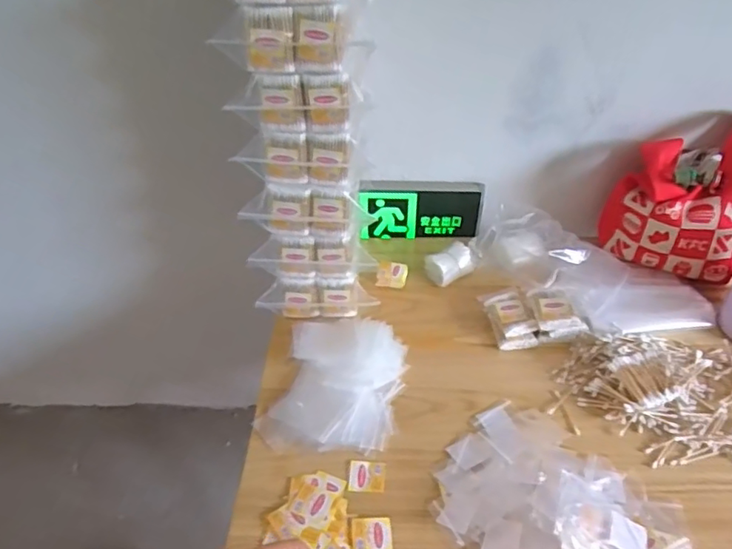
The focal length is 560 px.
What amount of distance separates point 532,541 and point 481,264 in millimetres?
456

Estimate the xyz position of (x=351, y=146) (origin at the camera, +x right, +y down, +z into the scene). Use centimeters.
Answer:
(-1.8, -16.7, 73.2)

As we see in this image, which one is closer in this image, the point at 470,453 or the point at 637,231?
the point at 470,453

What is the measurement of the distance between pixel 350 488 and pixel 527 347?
324 millimetres

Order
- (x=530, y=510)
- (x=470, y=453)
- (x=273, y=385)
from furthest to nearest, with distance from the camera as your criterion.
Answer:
(x=273, y=385), (x=470, y=453), (x=530, y=510)

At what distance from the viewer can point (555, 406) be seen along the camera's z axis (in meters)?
0.737

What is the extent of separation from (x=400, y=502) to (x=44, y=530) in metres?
0.946

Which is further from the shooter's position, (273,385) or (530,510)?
(273,385)

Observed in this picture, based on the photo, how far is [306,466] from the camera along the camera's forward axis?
0.688 metres

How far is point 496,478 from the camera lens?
2.109 feet

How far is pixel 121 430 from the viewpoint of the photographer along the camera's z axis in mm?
1331

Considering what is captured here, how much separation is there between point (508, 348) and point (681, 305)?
0.292 meters

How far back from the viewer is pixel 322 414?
28.20 inches

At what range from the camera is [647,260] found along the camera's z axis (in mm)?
906

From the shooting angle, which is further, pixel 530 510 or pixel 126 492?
pixel 126 492

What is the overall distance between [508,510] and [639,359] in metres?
0.280

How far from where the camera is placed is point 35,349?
4.379ft

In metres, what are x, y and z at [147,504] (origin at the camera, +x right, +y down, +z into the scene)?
(-0.474, 0.502, 1.250)

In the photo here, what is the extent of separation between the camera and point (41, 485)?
125.7 cm

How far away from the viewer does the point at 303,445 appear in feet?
2.304

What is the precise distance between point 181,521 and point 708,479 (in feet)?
3.358

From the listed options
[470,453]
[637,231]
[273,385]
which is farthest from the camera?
[637,231]

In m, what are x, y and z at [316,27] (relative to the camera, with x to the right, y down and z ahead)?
(-0.056, -0.281, 0.642)
